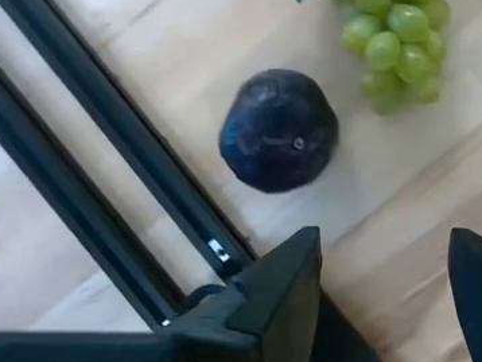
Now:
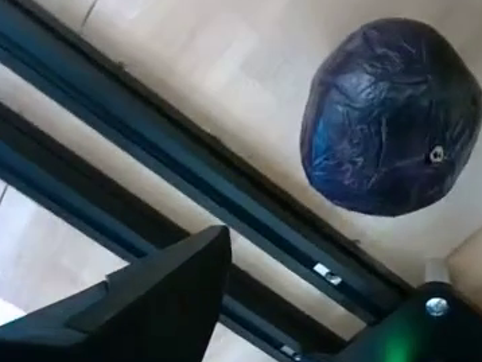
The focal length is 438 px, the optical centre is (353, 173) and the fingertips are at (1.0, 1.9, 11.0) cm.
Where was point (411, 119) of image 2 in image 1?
[286, 117]
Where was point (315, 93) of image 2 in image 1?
[236, 99]
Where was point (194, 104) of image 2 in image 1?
[159, 114]
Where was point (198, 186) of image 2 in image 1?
[146, 164]
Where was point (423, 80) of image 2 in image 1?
[297, 97]
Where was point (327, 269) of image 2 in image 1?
[220, 246]
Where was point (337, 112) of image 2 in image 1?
[244, 107]
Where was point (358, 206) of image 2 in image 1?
[248, 168]
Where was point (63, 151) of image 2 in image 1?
[46, 129]
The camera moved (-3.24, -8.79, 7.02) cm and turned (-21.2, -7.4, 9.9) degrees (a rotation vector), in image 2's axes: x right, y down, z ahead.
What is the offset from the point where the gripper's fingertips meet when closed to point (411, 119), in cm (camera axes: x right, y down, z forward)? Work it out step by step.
Match in image 1: (286, 117)
Lens distortion: small
With the camera's turn undone = (286, 117) rotated by (21.2, 7.4, -9.9) degrees = (314, -52)
Parallax in y = -52 − 119 = -171 px
Pixels from centre = -52 − 173 = -225 px
Depth = (focal length × move down − pixels from centre × move ahead) / parallax = (438 × (-8.79) − (-225) × 7.02) / (-171) = (-3850.02 − (-1579.5)) / (-171) = -2270.52 / (-171) = 13.3 cm
Right of the camera = (x − centre x) × depth / focal length = (411 − 353) × 13.3 / 438 = 1.8 cm
Down from the camera = (y − centre y) × depth / focal length = (119 − 173) × 13.3 / 438 = -1.6 cm
Offset = (right, down, depth) − fingertips = (1.8, -1.6, 13.3) − (1.0, 1.9, 11.0) = (0.8, -3.5, 2.3) cm
Between the fingers? no
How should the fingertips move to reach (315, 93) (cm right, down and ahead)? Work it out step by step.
Match in image 1: (236, 99)
Lens distortion: small
With the camera's turn undone = (236, 99) rotated by (21.2, 7.4, -9.9) degrees = (257, -62)
Parallax in y = -62 − 93 = -155 px
Pixels from centre = -62 − 173 = -235 px
Depth = (focal length × move down − pixels from centre × move ahead) / parallax = (438 × (-8.79) − (-235) × 7.02) / (-155) = (-3850.02 − (-1649.7)) / (-155) = -2200.32 / (-155) = 14.2 cm
Right of the camera = (x − centre x) × depth / focal length = (315 − 353) × 14.2 / 438 = -1.2 cm
Down from the camera = (y − centre y) × depth / focal length = (93 − 173) × 14.2 / 438 = -2.6 cm
Offset = (right, down, depth) − fingertips = (-1.2, -2.6, 14.2) − (1.0, 1.9, 11.0) = (-2.2, -4.5, 3.2) cm
Between the fingers? no
